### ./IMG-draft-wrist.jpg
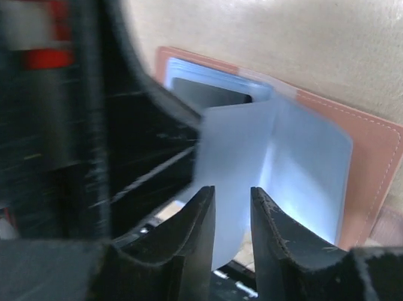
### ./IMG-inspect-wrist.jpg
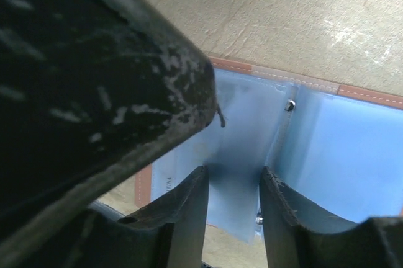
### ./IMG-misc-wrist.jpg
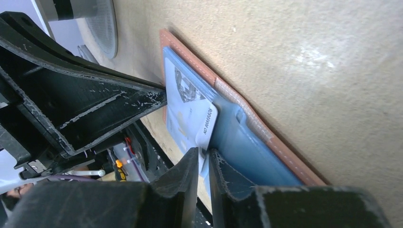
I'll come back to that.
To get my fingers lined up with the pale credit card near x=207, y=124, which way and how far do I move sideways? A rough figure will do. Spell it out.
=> Right three millimetres.
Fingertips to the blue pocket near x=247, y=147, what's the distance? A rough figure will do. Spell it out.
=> Forty-four millimetres.
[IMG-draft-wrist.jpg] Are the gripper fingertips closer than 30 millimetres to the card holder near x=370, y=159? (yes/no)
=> No.
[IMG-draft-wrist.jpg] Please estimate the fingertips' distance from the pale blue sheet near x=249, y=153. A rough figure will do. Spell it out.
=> Thirty-nine millimetres.
